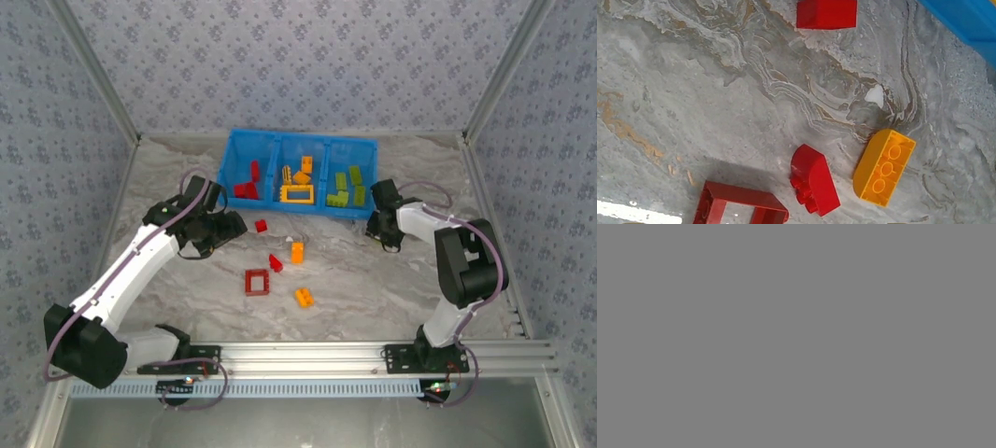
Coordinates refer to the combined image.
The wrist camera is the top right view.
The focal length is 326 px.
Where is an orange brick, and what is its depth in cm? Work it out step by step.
Location: (882, 166)
Edge pixels: (865, 200), (897, 132)
Apparent size = sqrt((897 - 865)^2 + (200 - 132)^2) = 75 px
True size: about 6.3 cm
Depth = focal length * true size / apparent size = 326 * 6.3 / 75 = 27.4 cm
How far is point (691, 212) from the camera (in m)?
0.25
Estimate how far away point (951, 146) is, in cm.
32.8
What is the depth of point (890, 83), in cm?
28.6
